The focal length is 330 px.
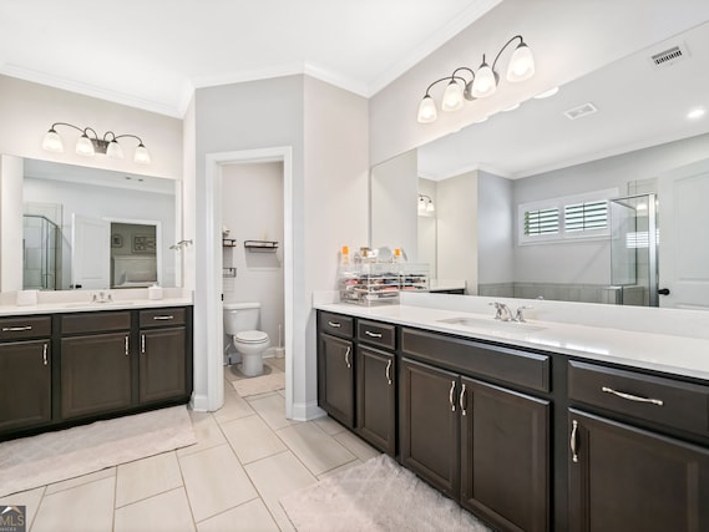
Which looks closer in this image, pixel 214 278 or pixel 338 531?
pixel 338 531

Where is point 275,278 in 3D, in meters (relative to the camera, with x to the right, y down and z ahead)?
(-1.04, 0.16, 4.28)

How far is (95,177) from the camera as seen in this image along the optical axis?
286 cm

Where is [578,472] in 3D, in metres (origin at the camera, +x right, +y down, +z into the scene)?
(0.77, 0.71, 1.16)

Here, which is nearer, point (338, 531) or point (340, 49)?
point (338, 531)

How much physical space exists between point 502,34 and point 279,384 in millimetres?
3295

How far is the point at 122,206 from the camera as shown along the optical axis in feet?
9.75

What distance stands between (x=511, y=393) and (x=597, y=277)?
817 mm

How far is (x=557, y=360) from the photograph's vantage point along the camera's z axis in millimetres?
1237

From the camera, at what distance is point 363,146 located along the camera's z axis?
2.92 meters

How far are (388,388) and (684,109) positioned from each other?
189 cm

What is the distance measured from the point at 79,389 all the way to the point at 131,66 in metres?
2.49

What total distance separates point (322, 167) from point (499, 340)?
1.89 meters

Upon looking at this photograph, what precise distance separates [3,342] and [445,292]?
301 centimetres

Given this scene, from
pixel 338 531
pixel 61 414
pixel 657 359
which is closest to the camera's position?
pixel 657 359

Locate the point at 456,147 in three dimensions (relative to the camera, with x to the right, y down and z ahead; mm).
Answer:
(697, -814, 2286)

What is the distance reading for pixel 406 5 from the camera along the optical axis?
2.04 metres

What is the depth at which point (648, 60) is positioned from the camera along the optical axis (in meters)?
1.47

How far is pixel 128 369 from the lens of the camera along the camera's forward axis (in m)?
2.50

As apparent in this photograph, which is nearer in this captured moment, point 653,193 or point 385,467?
point 653,193

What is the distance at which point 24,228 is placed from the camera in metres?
2.54

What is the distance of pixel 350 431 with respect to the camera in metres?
2.36

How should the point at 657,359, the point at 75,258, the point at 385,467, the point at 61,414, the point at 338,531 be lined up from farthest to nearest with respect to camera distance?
the point at 75,258 → the point at 61,414 → the point at 385,467 → the point at 338,531 → the point at 657,359
